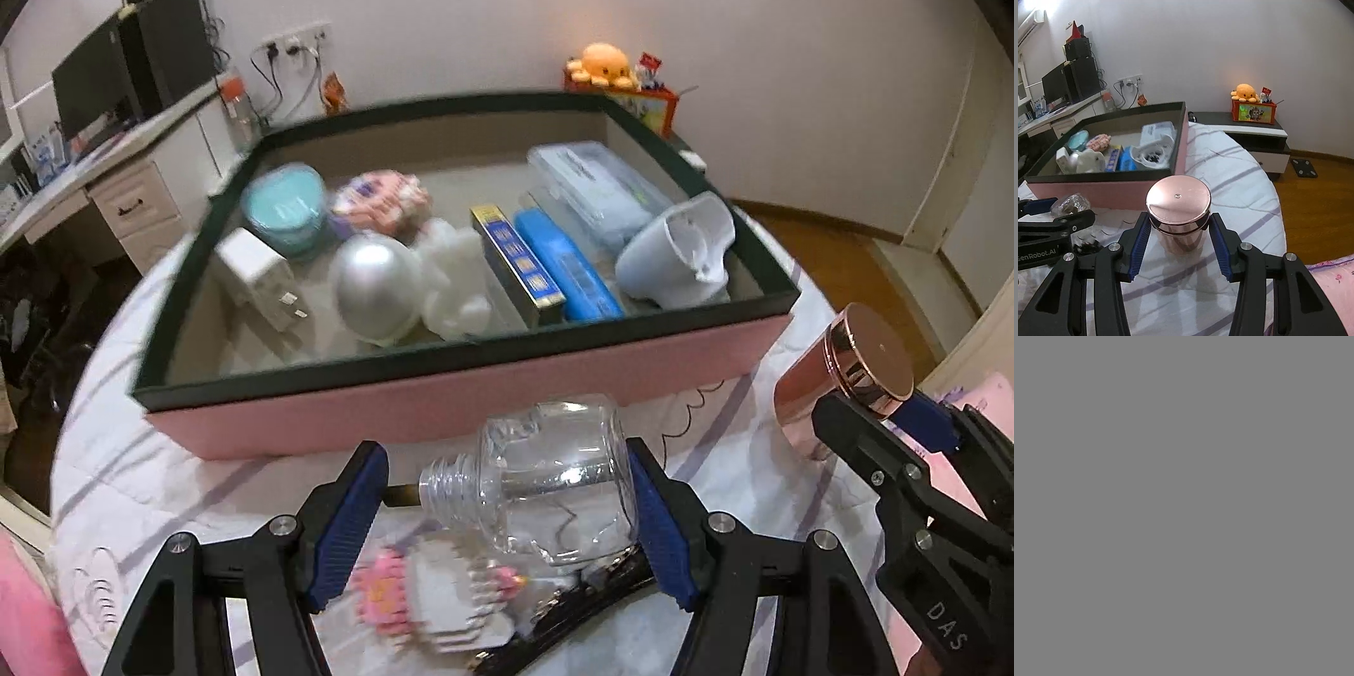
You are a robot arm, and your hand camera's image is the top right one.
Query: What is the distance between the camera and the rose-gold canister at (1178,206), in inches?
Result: It's roughly 4.1 in from the lens.
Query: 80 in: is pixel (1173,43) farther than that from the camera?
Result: no
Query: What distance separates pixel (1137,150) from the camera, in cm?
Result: Pixel (1137,150) sits about 19.0 cm away.
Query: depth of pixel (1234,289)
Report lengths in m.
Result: The camera is 0.102 m from pixel (1234,289).
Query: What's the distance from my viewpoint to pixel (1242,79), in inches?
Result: I'd estimate 43.1 in.
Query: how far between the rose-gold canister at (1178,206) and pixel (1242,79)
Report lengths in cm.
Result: My estimate is 132.6 cm.
